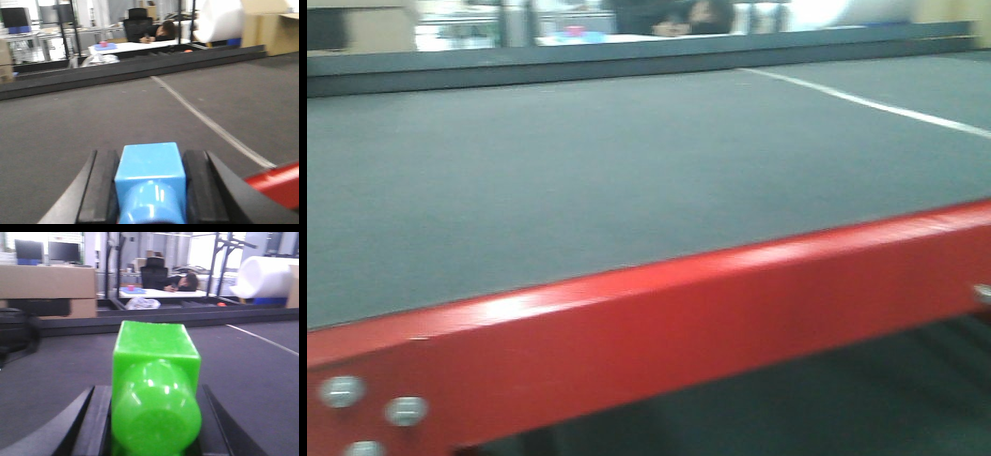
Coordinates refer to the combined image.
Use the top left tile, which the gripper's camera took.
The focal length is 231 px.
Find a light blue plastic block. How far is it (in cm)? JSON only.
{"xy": [148, 170], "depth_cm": 9.5}
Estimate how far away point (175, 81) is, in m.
1.133
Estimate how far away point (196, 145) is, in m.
0.623
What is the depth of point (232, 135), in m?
0.656
